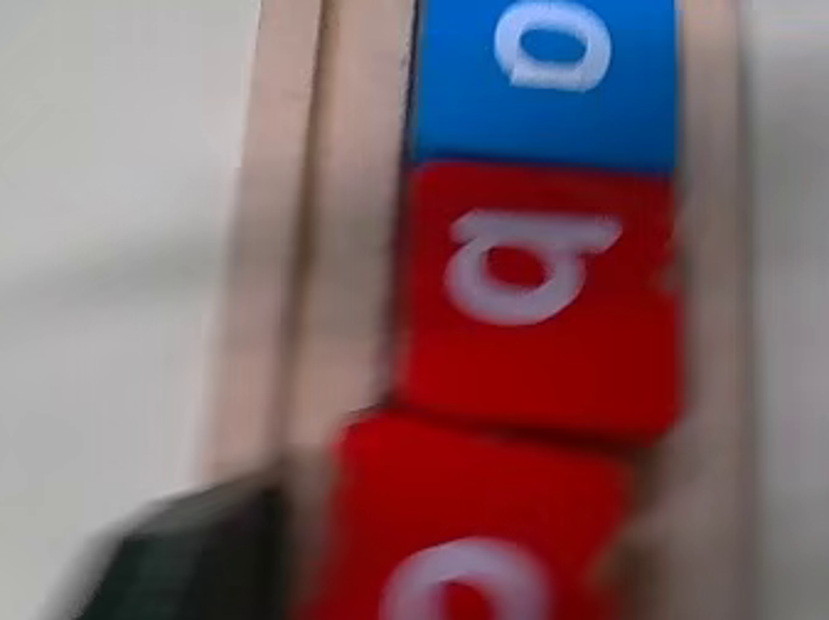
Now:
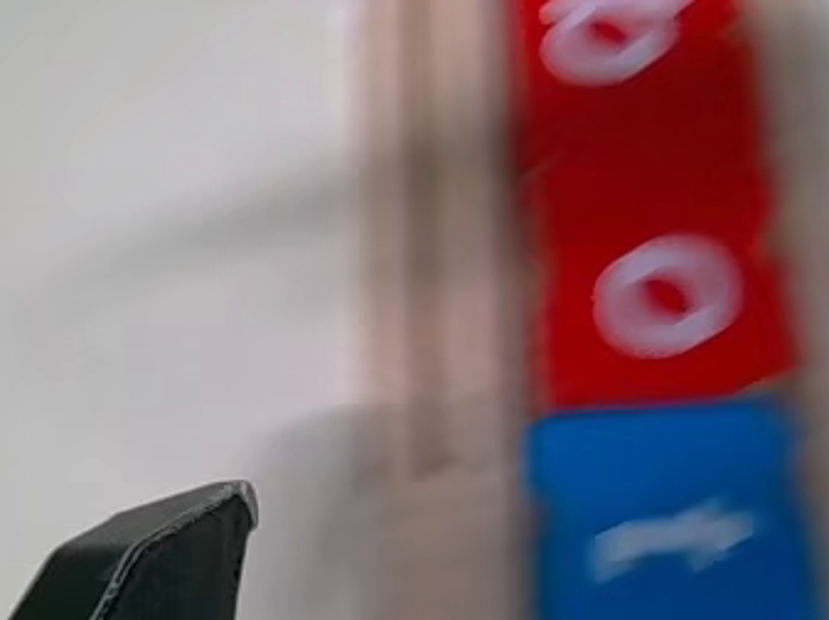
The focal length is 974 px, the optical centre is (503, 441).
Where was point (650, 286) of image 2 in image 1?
moved
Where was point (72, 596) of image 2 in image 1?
on the gripper
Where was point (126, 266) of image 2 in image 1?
out of view
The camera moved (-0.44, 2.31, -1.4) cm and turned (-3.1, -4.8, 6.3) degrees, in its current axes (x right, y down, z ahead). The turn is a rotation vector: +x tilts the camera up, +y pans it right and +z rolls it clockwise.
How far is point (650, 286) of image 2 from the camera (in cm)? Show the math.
Same point in image 1: it moved, so can't triangulate
Depth by eye ≈ 11.8 cm
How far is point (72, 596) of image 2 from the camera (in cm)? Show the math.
Same point in image 1: it moves with the camera, so can't triangulate
Depth by eye ≈ 7.0 cm
